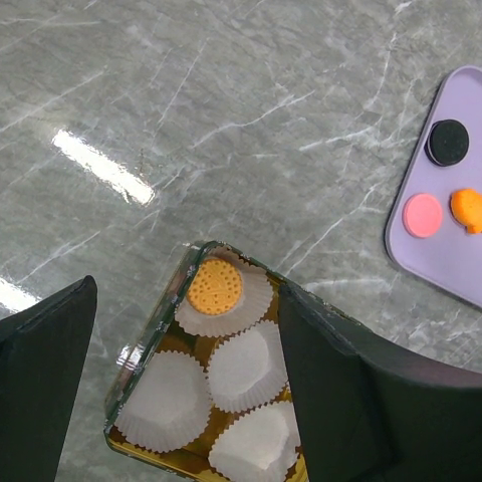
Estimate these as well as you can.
From the jaws, the pink disc located at [422, 210] is off to the right as seen in the photo.
The gripper lines up with the purple tray located at [460, 261] by moving to the right.
Vertical direction in the photo, the black disc located at [447, 146] to the purple tray located at [460, 261]: down.
